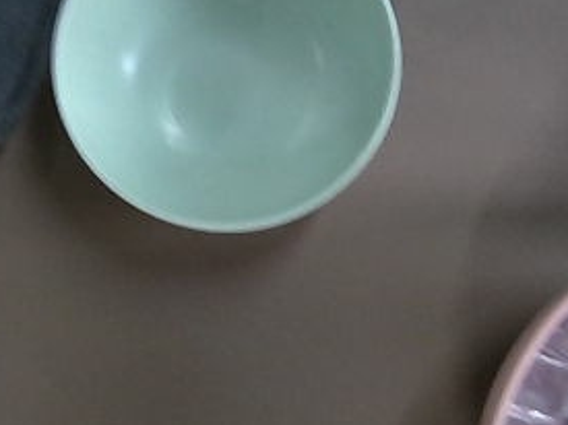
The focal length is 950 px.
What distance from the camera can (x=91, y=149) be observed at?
393 mm

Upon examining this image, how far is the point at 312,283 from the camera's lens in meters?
0.432

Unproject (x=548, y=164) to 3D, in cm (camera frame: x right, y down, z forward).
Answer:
(12.0, -2.2, 44.3)

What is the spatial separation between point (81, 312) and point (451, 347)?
16.8cm

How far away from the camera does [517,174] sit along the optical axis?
44.2 centimetres

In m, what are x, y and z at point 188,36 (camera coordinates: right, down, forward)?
(-0.042, -0.078, 0.425)

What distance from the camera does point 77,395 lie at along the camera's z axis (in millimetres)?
421

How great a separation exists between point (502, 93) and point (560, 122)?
0.030m

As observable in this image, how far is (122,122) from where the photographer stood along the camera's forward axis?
16.21 inches

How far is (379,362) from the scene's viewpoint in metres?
0.432

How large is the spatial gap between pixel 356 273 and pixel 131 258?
0.102 metres

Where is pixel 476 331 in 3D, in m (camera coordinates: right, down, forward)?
(0.087, 0.054, 0.436)

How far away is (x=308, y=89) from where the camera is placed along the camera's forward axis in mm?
428

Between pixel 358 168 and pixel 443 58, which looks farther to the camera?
pixel 443 58

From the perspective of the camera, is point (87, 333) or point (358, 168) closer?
point (358, 168)

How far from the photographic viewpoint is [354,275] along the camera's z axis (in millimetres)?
434

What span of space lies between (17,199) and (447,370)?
8.22 inches

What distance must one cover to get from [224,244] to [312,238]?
0.132 ft

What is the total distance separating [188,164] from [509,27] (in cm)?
16.0

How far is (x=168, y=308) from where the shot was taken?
42.7 cm

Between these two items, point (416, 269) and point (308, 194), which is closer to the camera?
point (308, 194)
